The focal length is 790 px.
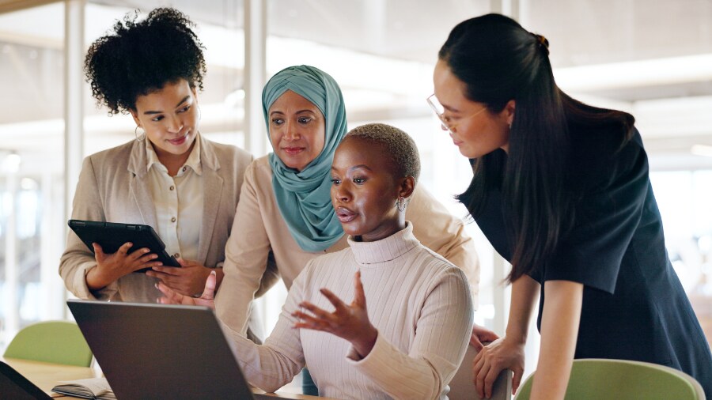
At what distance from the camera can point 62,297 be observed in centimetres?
506

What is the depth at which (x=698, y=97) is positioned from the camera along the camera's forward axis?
3.13 m

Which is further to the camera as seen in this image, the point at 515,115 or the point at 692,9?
the point at 692,9

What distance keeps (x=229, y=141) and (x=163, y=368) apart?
10.2 ft

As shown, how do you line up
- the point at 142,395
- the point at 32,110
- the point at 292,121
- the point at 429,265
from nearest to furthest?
the point at 142,395 < the point at 429,265 < the point at 292,121 < the point at 32,110

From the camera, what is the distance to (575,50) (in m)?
3.32

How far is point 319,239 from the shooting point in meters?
2.27

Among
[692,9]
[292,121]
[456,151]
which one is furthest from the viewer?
[456,151]

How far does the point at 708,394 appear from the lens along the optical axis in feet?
5.31

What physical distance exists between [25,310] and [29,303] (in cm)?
6

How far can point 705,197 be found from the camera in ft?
10.2

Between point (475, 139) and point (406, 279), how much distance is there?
393mm

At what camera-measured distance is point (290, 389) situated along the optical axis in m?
3.80

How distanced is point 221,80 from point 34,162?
70.8 inches

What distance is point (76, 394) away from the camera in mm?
1852

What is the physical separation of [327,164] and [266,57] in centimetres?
201

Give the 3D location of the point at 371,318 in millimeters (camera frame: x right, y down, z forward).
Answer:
(35, 266, 1769)

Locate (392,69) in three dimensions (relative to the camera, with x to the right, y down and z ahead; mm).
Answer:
(178, -632, 3803)

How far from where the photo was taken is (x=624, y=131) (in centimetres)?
144

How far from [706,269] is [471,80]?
2.10 m

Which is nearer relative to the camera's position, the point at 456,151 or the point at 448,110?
the point at 448,110

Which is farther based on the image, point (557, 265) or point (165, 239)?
point (165, 239)

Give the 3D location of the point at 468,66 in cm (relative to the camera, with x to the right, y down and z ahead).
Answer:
(21, -25, 147)
